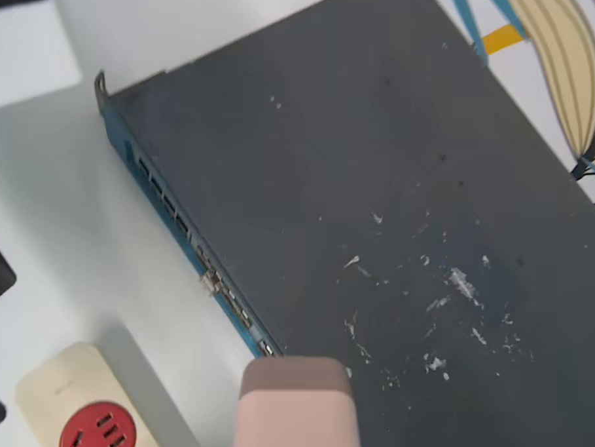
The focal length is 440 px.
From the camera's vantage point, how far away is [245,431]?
9.1 centimetres

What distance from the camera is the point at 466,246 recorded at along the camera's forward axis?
31.9cm

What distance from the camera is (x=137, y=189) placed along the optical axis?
0.307 m

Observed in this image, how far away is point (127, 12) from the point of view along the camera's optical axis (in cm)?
35.2

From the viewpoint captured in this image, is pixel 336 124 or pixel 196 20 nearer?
pixel 336 124

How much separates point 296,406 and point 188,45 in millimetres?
323

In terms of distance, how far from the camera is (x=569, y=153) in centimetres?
43.9

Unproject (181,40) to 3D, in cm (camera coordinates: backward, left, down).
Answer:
(-35.8, 9.2, -13.3)

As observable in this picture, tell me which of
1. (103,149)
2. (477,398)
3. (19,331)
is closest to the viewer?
(19,331)

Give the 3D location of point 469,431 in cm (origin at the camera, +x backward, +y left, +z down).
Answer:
(-27.2, -10.9, 12.3)

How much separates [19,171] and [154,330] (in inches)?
5.11

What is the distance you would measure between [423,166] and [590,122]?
0.658 ft

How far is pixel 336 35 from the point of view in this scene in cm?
34.8

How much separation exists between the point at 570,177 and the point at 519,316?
0.434 feet

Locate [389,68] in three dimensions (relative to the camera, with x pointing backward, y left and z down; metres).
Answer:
(-0.353, -0.072, -0.111)

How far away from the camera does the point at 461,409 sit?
0.276 metres

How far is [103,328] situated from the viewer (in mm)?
270

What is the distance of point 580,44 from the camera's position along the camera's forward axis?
395mm

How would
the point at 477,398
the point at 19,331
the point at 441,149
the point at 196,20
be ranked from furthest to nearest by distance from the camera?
the point at 196,20
the point at 441,149
the point at 477,398
the point at 19,331

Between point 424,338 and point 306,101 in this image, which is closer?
point 424,338

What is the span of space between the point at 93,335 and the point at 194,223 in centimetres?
9.0

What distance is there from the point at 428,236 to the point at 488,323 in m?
0.070

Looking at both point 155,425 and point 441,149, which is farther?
point 441,149
